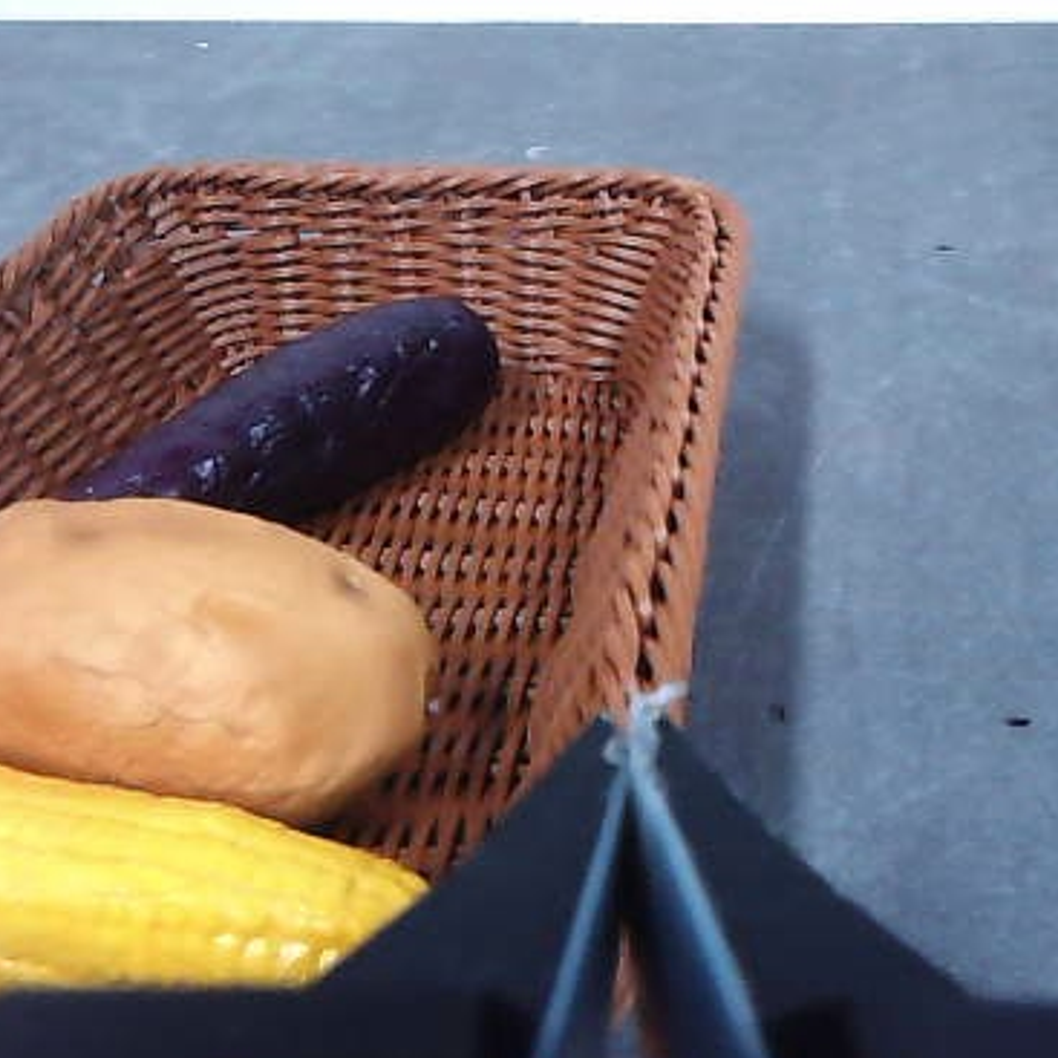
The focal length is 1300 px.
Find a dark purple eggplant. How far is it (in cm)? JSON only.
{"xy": [307, 410], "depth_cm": 31.0}
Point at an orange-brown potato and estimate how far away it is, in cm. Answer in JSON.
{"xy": [174, 652], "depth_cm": 21.7}
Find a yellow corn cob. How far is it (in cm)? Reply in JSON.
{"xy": [18, 869], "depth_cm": 19.6}
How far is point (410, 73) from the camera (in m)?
0.64
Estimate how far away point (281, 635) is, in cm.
22.2
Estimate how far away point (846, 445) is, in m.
0.38
